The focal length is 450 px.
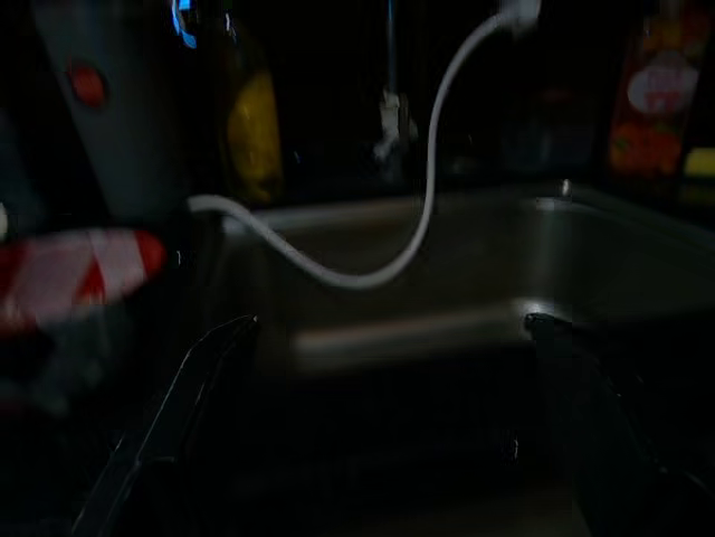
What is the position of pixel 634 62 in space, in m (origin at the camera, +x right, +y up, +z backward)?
(0.369, 0.263, -0.597)

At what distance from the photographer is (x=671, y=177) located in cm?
62.3

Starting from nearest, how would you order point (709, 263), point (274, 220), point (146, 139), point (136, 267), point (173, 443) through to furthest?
point (173, 443) → point (136, 267) → point (709, 263) → point (146, 139) → point (274, 220)

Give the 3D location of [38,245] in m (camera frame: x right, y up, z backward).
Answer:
(-0.211, 0.009, -0.296)

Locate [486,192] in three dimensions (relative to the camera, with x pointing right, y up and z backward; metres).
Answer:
(0.193, 0.100, -0.669)

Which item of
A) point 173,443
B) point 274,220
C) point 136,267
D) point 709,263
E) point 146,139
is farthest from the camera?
point 274,220

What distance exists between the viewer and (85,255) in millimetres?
307

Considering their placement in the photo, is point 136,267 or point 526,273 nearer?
point 136,267

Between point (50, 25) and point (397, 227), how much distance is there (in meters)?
0.465

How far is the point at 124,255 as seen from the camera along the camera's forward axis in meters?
0.304

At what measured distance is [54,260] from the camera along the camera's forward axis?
0.986 feet

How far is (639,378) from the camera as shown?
3.05 inches

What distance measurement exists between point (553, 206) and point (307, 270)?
0.370 m

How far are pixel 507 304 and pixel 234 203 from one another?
0.441m

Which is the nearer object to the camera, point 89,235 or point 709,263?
point 89,235

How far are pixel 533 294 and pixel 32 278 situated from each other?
631mm

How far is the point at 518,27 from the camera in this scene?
21.66 inches

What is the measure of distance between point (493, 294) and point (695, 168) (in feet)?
1.045

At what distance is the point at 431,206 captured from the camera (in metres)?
0.637

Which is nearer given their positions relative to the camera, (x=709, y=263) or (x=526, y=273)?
(x=709, y=263)

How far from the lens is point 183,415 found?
0.071 m

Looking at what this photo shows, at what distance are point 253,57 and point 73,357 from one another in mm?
478

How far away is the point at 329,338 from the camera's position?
66.0cm
